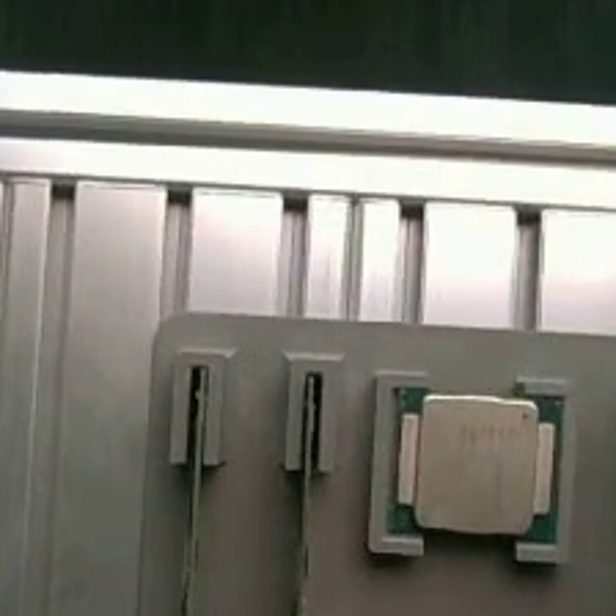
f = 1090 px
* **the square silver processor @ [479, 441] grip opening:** 3.9 centimeters.
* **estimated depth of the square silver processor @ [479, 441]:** 34.5 centimeters.
